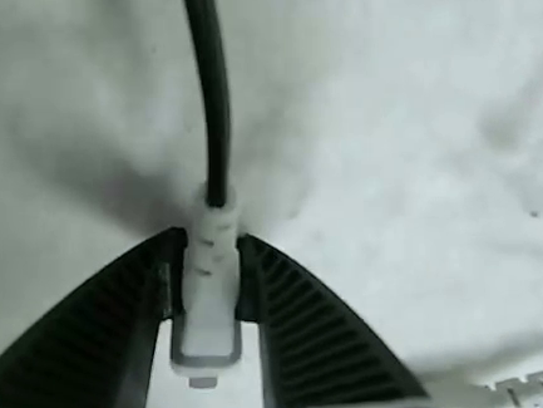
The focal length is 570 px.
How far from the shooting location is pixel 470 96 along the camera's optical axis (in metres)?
0.11

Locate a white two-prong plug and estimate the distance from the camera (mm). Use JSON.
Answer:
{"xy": [207, 293], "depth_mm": 120}

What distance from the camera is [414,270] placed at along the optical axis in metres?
0.14

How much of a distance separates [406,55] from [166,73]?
0.04 metres

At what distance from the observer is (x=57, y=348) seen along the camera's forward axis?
0.301 ft

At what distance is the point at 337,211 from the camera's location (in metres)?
0.12

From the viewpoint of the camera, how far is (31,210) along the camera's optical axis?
12.0cm

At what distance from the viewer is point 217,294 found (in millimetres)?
121

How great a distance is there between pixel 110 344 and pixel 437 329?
0.282ft

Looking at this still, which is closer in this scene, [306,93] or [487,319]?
[306,93]

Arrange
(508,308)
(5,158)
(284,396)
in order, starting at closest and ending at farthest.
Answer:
(284,396), (5,158), (508,308)

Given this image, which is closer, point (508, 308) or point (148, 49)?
point (148, 49)

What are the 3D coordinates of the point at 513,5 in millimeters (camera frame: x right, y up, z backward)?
(41, 34, -100)

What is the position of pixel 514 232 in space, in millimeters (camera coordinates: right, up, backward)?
(52, -6, -130)

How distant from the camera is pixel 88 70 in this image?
102 mm

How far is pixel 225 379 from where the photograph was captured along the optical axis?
0.16 meters

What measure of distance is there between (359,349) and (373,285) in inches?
1.65
